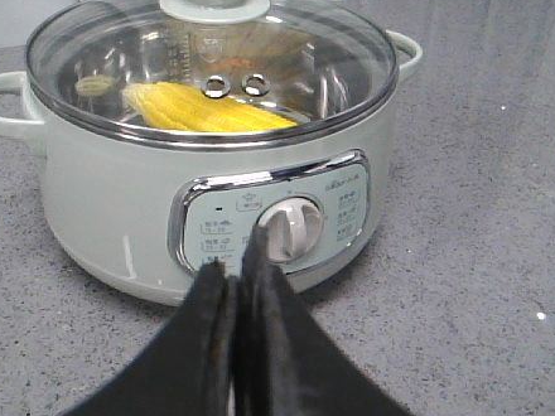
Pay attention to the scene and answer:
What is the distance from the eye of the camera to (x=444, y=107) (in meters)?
0.635

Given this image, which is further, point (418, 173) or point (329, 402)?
point (418, 173)

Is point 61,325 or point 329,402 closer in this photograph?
point 329,402

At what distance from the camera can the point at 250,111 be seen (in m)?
0.417

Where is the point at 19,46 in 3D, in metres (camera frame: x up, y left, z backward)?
(0.192, 0.305, -0.712)

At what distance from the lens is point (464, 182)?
529 millimetres

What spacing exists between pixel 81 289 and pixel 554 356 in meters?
0.297

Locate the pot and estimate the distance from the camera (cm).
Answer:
[210,183], 31.6 cm

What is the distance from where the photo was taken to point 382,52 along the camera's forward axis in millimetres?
405

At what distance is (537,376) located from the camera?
0.375 metres

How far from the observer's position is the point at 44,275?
16.40 inches

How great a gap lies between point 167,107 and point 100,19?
0.079 meters

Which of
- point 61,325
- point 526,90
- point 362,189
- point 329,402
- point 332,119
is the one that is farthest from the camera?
point 526,90

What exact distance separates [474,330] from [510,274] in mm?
65

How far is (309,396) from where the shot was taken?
0.074m

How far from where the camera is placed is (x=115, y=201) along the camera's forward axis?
335 millimetres

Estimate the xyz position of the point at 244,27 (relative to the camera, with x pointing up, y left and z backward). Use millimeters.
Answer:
(110, 20, -368)

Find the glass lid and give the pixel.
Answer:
[211, 49]

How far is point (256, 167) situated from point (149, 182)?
5.7cm
